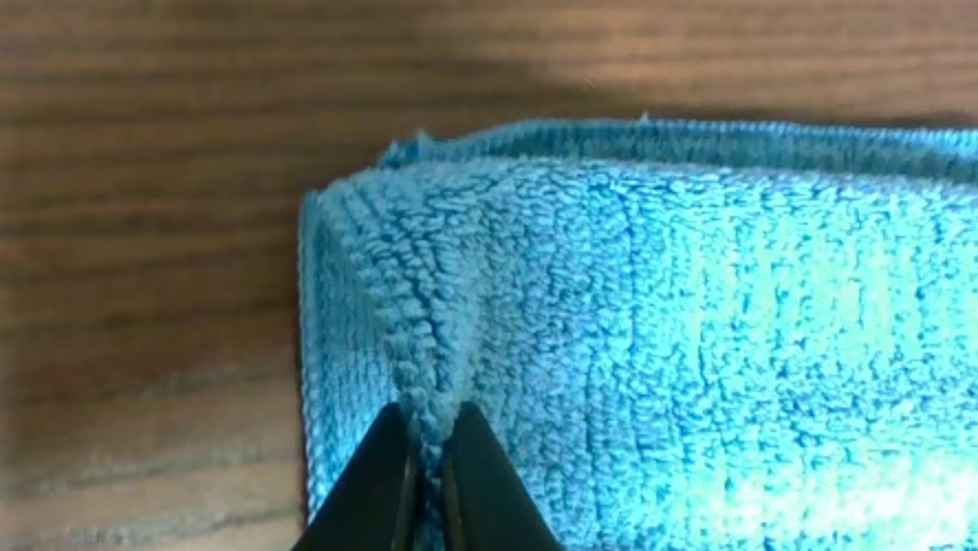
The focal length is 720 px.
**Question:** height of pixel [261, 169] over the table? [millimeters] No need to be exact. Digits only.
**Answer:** 0

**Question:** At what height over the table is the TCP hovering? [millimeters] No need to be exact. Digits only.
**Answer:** 35

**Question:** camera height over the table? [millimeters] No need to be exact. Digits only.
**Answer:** 125

